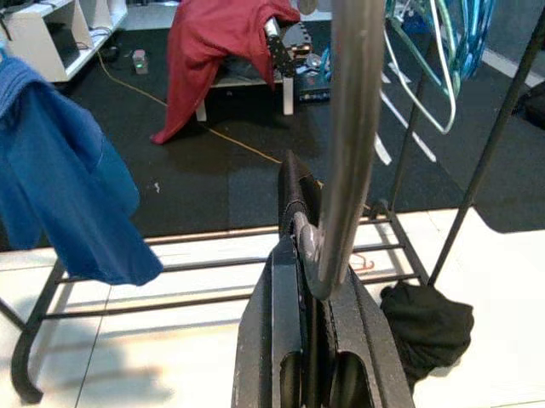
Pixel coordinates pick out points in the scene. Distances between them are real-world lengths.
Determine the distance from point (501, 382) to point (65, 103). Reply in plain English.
A straight line from point (501, 382) to point (65, 103) would be 1.009 m long.
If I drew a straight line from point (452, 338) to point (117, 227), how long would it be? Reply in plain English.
Measured point to point, point (452, 338) and point (117, 227) are 0.737 m apart.
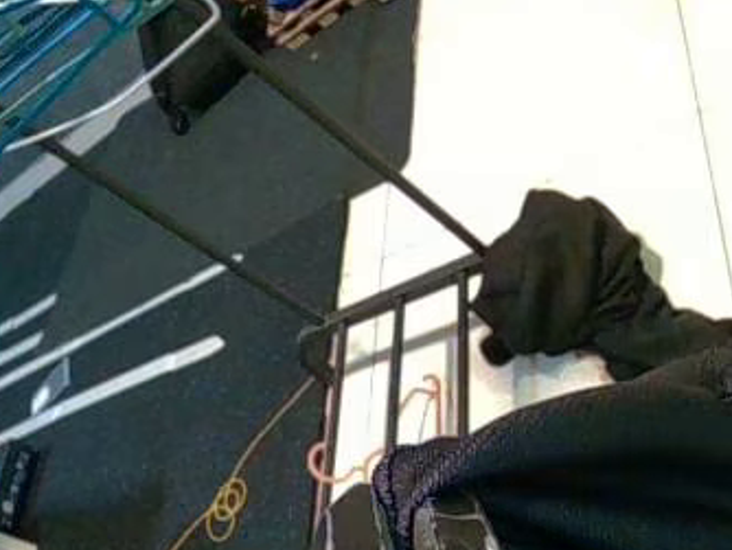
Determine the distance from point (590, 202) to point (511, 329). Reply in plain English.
A straight line from point (590, 202) to point (511, 329) would be 0.180 m long.
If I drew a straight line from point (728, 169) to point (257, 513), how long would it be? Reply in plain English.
Measured point to point, point (728, 169) and point (257, 513) are 0.808 m apart.
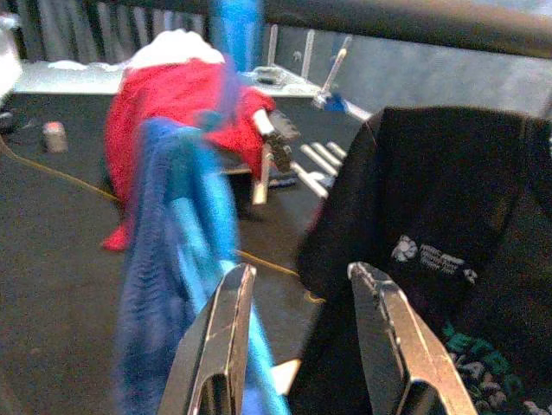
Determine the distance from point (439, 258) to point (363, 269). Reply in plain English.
A straight line from point (439, 258) to point (363, 269) would be 0.331 m long.
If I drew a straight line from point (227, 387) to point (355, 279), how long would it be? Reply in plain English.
Measured point to point, point (227, 387) and point (355, 279) are 0.055 m apart.
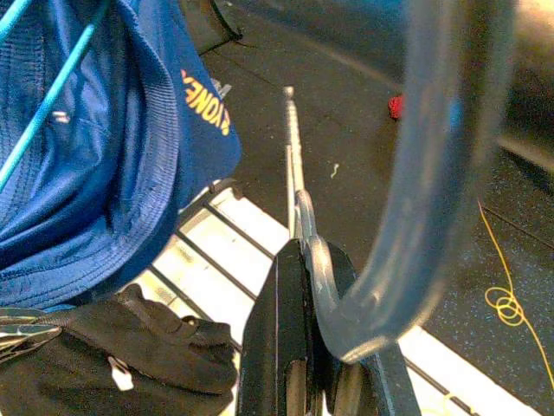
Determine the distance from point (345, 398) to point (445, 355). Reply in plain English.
A straight line from point (345, 398) to point (445, 355) would be 0.926 m long.
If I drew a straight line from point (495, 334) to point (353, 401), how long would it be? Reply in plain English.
Measured point to point, point (495, 334) and point (353, 401) are 0.991 m apart.
